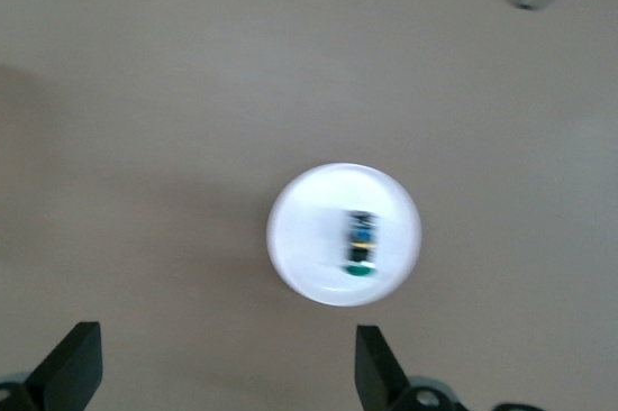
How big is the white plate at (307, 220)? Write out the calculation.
Real size ≈ 19.7 cm
Opposite edges: (267, 235), (420, 235)
Apparent size = 420 - 267 = 153 px
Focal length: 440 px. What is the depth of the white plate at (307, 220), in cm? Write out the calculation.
Depth = focal length × real size / apparent size = 440 × 19.7 / 153 = 56.7 cm
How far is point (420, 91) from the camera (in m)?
0.55
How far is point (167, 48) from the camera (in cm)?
54.1
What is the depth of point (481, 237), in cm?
56.7
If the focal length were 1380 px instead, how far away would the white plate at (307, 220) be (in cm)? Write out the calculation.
Depth = focal length × real size / apparent size = 1380 × 19.7 / 153 = 177.7 cm
